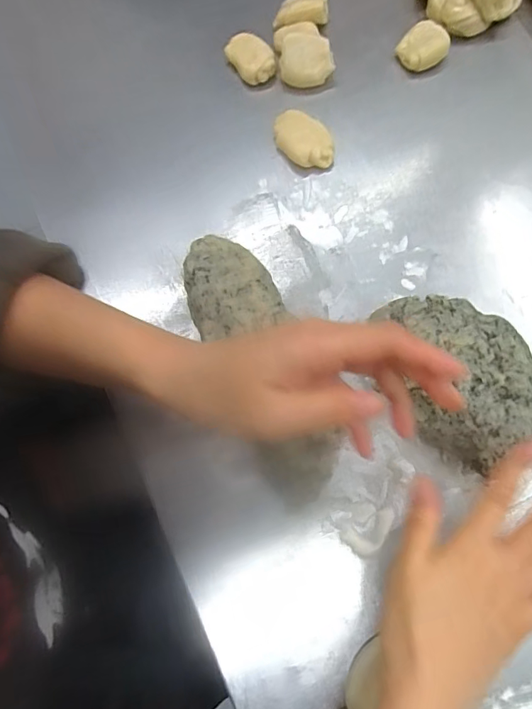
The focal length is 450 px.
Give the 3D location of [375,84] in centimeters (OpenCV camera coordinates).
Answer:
(10.4, -24.0, 42.4)

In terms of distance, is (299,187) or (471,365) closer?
(471,365)

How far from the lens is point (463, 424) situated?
293 mm

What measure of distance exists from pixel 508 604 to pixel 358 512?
0.375 feet

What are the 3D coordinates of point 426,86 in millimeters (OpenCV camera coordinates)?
(150, -239, 418)

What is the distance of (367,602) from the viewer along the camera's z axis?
0.965 ft

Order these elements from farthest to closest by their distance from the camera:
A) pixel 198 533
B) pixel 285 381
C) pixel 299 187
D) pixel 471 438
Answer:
pixel 299 187 > pixel 198 533 > pixel 471 438 > pixel 285 381

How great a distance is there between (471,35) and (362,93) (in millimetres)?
123

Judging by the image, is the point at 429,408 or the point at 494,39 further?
the point at 494,39

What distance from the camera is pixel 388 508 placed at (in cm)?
31.0

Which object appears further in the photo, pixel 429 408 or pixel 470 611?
pixel 429 408

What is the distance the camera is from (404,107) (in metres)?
0.41

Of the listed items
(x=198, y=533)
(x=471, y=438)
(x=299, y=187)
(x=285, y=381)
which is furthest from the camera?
(x=299, y=187)

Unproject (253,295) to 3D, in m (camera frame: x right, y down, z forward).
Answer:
(-0.006, -0.040, 0.335)

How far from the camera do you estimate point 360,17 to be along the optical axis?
1.496ft

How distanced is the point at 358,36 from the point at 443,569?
0.47 meters

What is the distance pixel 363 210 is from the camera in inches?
15.15

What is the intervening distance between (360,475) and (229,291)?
0.17m

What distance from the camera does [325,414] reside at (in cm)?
20.9

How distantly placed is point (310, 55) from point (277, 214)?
0.470 ft

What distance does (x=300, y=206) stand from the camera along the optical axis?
1.291 feet

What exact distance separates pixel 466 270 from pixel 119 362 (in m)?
0.28

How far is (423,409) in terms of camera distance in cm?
31.0
